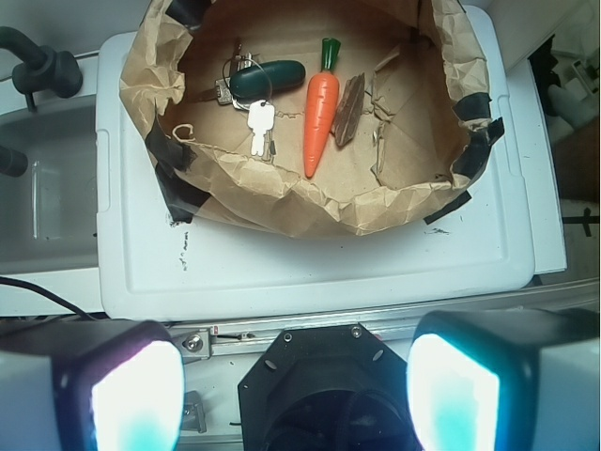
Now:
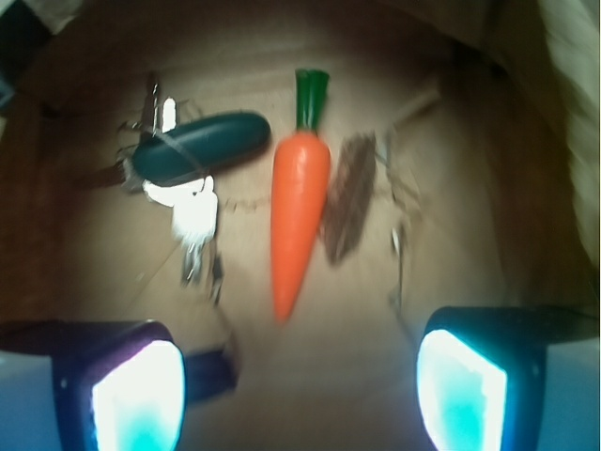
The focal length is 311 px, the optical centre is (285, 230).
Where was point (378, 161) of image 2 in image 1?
[366, 93]
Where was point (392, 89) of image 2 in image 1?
[374, 54]
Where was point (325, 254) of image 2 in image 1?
[334, 141]
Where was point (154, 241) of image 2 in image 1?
[235, 132]
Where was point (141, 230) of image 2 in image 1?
[228, 125]
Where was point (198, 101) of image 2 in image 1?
[263, 56]
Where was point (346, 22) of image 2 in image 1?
[349, 16]
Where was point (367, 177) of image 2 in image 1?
[359, 101]
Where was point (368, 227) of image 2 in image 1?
[359, 129]
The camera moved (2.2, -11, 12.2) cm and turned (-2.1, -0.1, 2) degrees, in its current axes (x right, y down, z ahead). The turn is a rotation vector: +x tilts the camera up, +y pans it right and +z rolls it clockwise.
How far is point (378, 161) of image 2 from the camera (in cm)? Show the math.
In image 1: (366, 93)
Lens distortion: small
Without the rotation = (366, 93) rotated by (2.1, 0.1, -2) degrees = (363, 76)
Disparity in y = 76 - 161 = -85 px
Pixels from centre = 76 - 230 = -154 px
Depth = (focal length * move down - pixels from centre * move ahead) / disparity = (311 * (-11) - (-154) * 12.2) / (-85) = (-3421 - (-1878.8)) / (-85) = -1542.2 / (-85) = 18.1 cm
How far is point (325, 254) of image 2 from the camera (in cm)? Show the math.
In image 1: (334, 141)
Lens distortion: small
Without the rotation = (334, 141) rotated by (2.1, 0.1, -2) degrees = (332, 127)
Disparity in y = 127 - 254 = -127 px
Pixels from centre = 127 - 230 = -103 px
Depth = (focal length * move down - pixels from centre * move ahead) / disparity = (311 * (-11) - (-103) * 12.2) / (-127) = (-3421 - (-1256.6)) / (-127) = -2164.4 / (-127) = 17.0 cm
